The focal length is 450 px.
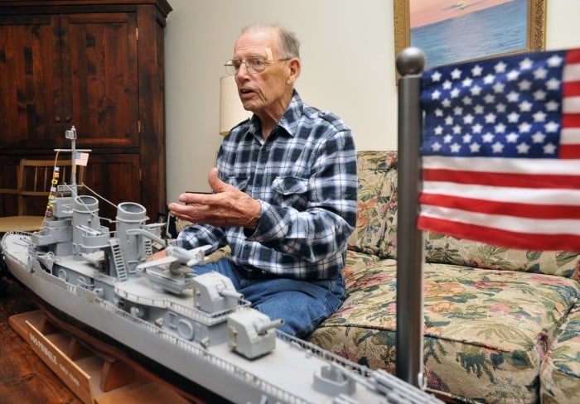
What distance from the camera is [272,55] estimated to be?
142 centimetres

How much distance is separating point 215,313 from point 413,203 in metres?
0.42

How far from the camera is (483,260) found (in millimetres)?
1866

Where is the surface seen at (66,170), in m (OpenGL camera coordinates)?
(-1.71, 0.24, -3.41)

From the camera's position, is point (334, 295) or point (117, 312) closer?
point (117, 312)

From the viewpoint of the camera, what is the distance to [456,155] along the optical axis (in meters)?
0.69

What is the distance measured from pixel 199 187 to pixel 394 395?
3.32 m

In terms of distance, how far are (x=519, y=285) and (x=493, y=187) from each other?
1.07 m

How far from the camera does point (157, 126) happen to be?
3439 millimetres

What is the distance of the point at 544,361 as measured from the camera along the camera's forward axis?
108 centimetres

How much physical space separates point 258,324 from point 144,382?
0.41m

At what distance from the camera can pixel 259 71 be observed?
1419 mm

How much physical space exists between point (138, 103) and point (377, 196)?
2.12 meters

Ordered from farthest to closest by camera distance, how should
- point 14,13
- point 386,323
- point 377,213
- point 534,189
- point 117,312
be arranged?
1. point 14,13
2. point 377,213
3. point 386,323
4. point 117,312
5. point 534,189

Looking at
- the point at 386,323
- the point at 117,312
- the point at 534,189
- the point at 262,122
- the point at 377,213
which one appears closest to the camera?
the point at 534,189

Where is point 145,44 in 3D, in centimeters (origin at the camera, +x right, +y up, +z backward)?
(-109, 119, -337)

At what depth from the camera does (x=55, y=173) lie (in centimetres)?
149

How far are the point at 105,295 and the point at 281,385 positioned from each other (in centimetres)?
61

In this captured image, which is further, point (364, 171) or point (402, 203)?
point (364, 171)

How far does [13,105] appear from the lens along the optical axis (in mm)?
3420

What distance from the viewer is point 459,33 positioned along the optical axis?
96.0 inches

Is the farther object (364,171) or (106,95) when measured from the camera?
(106,95)

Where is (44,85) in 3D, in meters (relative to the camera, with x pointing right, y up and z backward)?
(-1.87, 0.89, -3.40)
